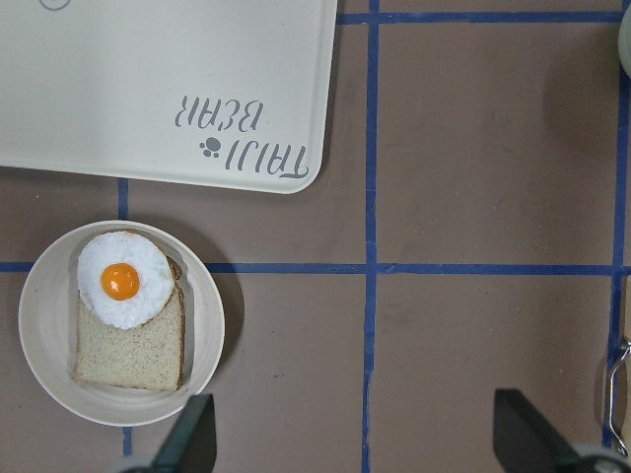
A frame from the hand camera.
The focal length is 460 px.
[INFO] lateral correction for the bread: 18.4 cm left
[INFO] the bread depth along approach from the gripper tips: 27.8 cm
